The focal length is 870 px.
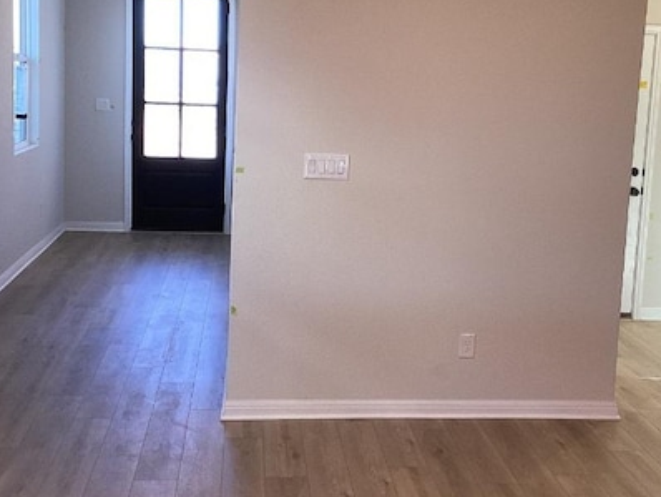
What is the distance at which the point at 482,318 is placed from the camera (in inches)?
151

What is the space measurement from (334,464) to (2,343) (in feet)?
7.25

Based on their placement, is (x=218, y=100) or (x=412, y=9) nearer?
(x=412, y=9)

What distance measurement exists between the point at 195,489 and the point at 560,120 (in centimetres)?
210

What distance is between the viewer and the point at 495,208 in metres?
3.75

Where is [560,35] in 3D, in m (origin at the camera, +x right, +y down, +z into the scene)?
(0.98, -0.90, 3.61)

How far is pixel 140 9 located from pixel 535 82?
16.5 ft

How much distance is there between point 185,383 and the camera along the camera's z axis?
4.23 m

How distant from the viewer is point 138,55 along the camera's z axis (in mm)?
7803

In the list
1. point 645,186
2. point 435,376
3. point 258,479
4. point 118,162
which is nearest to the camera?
point 258,479

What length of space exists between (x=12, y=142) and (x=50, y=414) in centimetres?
270

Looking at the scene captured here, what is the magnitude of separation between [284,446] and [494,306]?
3.56ft

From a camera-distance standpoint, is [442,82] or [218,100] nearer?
[442,82]

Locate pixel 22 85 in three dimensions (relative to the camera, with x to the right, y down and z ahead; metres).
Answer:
(-2.27, -1.20, 6.47)

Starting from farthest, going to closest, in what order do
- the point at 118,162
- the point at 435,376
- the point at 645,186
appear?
the point at 118,162
the point at 645,186
the point at 435,376

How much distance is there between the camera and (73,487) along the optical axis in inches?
125

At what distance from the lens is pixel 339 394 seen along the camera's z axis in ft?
12.6

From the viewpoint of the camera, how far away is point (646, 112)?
18.0 ft

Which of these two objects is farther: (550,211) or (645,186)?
(645,186)

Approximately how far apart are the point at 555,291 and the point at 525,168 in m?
0.57

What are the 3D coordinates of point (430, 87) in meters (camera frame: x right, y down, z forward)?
(0.42, -0.68, 3.62)

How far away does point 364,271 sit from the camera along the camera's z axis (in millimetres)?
3752

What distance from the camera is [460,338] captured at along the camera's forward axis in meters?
3.85
